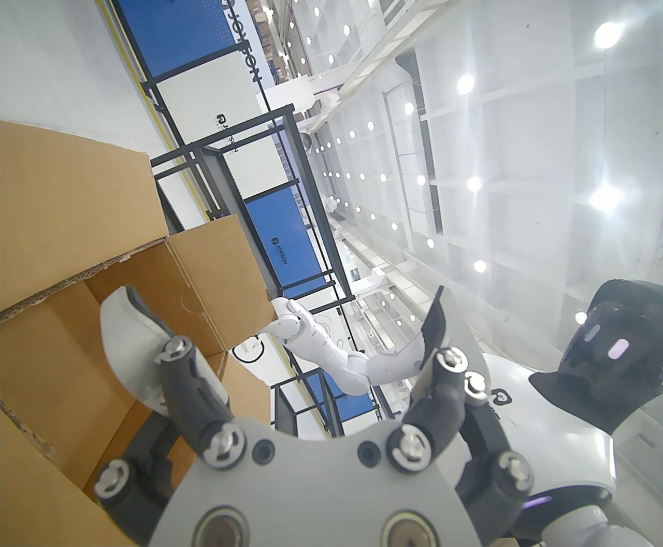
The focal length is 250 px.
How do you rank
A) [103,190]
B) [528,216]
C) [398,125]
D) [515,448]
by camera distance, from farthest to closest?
[398,125], [528,216], [515,448], [103,190]

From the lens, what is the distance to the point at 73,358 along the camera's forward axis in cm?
31.2

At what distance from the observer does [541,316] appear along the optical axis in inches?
173.13

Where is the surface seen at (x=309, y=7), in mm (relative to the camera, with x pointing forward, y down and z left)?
(5522, -6504, 176)

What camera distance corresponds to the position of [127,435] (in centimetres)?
32.9

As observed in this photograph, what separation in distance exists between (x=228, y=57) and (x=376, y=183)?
17.814ft

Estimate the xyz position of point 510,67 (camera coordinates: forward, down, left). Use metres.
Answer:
(3.266, -3.036, -2.796)

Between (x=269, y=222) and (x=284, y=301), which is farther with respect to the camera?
(x=269, y=222)

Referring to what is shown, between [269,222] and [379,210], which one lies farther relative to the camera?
[379,210]

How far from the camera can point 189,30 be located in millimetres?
2206

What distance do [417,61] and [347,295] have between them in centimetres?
572.4

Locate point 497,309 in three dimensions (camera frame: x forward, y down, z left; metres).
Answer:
(5.102, 0.666, -3.814)

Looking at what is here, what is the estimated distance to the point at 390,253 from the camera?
761.8 cm

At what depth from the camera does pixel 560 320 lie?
161.92 inches

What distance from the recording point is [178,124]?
2.50 m

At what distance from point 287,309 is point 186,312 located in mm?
284

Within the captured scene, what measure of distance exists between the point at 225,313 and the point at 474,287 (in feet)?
20.71

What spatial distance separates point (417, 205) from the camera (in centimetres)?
612.0

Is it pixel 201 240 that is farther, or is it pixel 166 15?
pixel 166 15

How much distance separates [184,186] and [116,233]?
261.0 cm

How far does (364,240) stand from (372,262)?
0.96 meters

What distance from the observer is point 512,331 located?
4.84 metres

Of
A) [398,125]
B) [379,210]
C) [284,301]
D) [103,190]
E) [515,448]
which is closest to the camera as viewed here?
[103,190]
